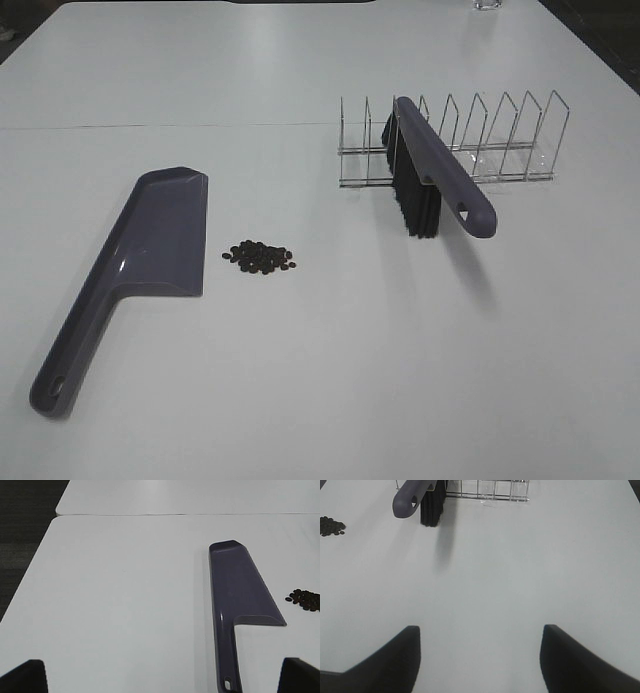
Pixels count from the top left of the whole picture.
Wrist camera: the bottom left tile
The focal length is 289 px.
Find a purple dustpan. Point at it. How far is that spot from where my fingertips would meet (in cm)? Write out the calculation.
Where the fingertips would meet: at (163, 678), depth ≈ 12.1 cm
Purple dustpan: at (241, 586), depth ≈ 50.6 cm
Forward = object depth - fingertip depth = 50.6 - 12.1 = 38.5 cm
Right of the fingertips ≈ 13.6 cm
Down from the fingertips ≈ -6.1 cm
Distance = √(forward² + right² + down²) = √(38.5² + 13.6² + (-6.1)²) = 41.3 cm
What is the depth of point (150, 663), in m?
0.416
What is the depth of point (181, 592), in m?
0.505
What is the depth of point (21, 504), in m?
2.107
